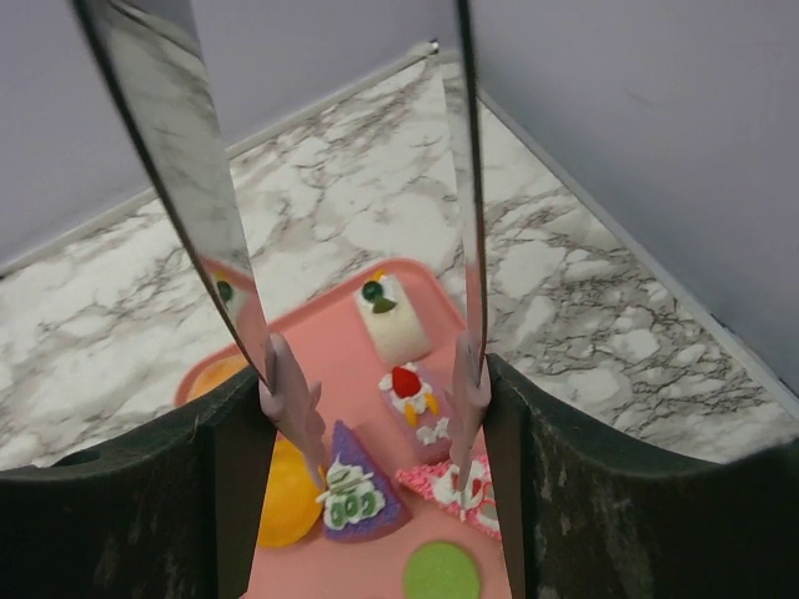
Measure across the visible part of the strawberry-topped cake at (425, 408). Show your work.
Physical size ~ 3.1 cm
Opposite edges: (400, 425), (444, 397)
Size in pixels = sqrt((444 - 400)**2 + (425 - 397)**2) = 52 px
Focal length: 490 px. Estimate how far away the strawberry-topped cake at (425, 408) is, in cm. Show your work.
Distance = focal length * physical size / size in pixels = 490 * 3.1 / 52 = 29.2 cm
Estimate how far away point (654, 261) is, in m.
0.374
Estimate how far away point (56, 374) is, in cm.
41.2
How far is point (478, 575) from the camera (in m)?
0.283
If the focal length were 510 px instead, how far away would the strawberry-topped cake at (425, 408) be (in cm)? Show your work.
Distance = focal length * physical size / size in pixels = 510 * 3.1 / 52 = 30.4 cm
